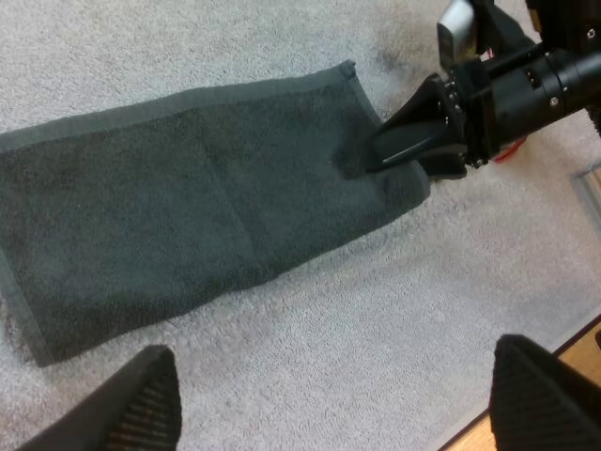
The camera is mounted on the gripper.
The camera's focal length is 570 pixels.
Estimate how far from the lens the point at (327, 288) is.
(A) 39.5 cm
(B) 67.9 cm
A
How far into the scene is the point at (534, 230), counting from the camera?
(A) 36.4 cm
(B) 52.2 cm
B
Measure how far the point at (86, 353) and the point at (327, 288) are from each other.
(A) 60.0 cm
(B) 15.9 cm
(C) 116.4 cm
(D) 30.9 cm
B
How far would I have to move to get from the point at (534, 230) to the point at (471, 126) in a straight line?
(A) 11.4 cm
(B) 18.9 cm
B
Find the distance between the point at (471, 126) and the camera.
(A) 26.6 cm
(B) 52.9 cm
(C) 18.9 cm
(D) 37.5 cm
D
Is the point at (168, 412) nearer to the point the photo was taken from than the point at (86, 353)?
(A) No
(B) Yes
B
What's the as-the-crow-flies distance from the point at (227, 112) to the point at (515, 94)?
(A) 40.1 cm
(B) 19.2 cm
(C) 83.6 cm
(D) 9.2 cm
B
